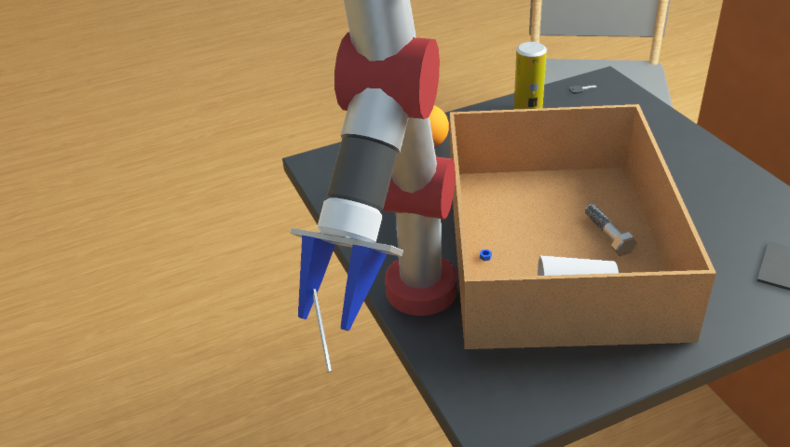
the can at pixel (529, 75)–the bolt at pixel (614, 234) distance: 38.3 cm
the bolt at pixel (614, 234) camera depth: 116.6 cm
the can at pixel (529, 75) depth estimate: 141.7 cm
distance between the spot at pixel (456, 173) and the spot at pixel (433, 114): 25.9 cm
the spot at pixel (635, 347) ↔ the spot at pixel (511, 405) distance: 18.9 cm
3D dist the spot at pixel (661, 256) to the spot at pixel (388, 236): 40.5 cm
